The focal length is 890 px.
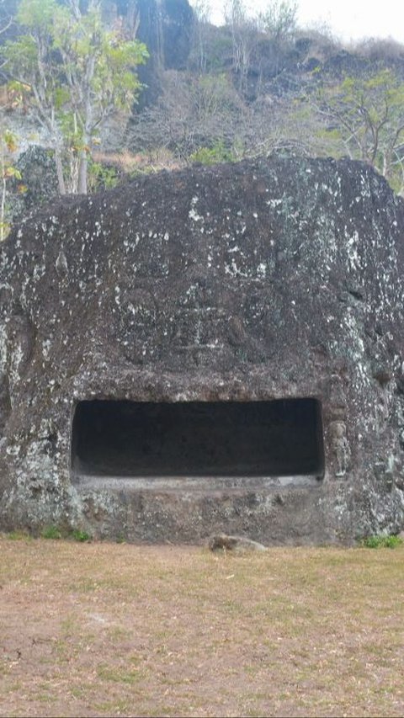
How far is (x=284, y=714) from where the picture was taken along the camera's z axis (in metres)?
3.85

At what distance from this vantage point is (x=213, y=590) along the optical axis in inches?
241

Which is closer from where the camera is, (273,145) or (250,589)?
(250,589)

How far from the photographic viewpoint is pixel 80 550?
750cm

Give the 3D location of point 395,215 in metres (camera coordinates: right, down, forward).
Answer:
(1.99, -1.47, 9.13)

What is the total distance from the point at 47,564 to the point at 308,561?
2065 millimetres

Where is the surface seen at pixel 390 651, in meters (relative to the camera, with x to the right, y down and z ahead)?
(1.03, 1.60, 4.83)

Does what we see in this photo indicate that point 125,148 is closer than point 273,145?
No

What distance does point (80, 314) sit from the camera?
28.2ft

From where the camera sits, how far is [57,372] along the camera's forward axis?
8.44m

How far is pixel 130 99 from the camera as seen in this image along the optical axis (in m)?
23.4

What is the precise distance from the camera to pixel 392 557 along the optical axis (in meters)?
7.29

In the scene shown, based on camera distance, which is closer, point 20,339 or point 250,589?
point 250,589

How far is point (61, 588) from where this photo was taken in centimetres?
613

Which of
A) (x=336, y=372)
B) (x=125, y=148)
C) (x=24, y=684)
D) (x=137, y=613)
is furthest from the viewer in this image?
(x=125, y=148)

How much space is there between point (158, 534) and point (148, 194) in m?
3.29

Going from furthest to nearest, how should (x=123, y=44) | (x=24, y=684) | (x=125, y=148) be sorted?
(x=125, y=148)
(x=123, y=44)
(x=24, y=684)

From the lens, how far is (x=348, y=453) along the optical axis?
26.5 feet

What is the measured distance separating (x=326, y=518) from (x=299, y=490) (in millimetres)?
344

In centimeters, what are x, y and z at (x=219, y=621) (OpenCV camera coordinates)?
(10, 159, 538)

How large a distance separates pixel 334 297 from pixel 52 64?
1681 centimetres

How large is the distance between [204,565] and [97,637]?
205 cm

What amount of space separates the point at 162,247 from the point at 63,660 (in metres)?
4.76
